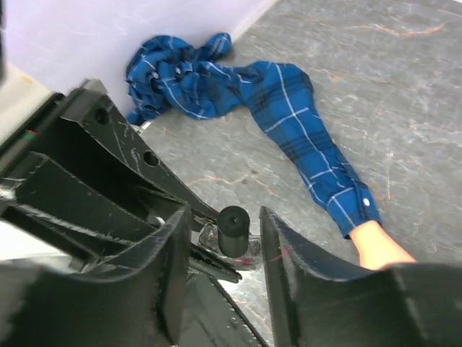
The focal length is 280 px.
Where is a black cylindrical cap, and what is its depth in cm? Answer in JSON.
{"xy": [233, 220], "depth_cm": 12.5}
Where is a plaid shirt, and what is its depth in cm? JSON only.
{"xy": [170, 74], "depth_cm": 59.4}
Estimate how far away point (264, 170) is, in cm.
54.5
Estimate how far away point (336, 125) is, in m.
0.532
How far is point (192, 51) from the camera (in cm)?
63.8
